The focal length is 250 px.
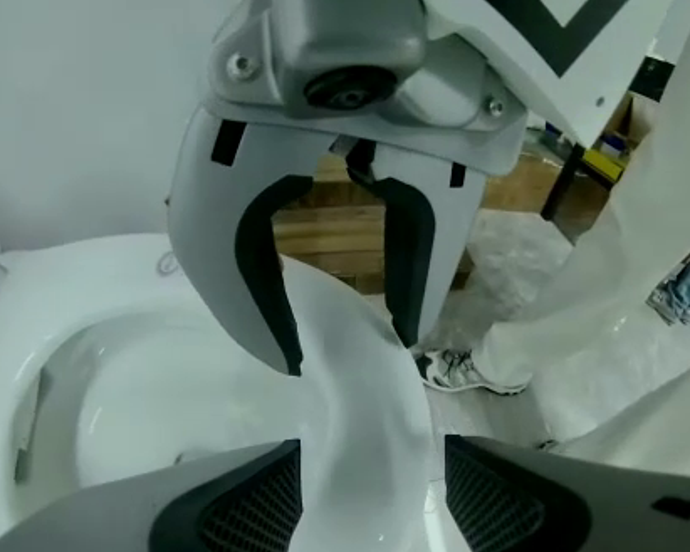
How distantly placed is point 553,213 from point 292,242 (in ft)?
4.245

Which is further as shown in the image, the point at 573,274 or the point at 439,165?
the point at 573,274

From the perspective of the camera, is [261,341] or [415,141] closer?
[415,141]

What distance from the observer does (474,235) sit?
3.158ft

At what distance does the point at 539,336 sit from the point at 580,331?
0.077m

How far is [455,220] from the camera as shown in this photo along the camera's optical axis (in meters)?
0.107

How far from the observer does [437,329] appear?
655 millimetres

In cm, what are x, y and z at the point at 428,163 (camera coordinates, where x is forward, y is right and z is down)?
(9.6, 3.2, -4.6)

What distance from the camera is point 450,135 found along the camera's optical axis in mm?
88

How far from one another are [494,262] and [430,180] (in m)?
0.925

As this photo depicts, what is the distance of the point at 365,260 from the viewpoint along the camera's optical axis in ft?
2.308

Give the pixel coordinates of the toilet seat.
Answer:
(353, 443)

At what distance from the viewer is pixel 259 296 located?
0.339 feet

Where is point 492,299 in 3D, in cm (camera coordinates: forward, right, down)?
(73.8, 47.9, 6.6)

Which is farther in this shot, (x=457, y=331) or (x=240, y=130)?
(x=457, y=331)

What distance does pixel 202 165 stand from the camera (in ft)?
0.249

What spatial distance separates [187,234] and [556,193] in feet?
4.948

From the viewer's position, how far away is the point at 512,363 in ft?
1.445
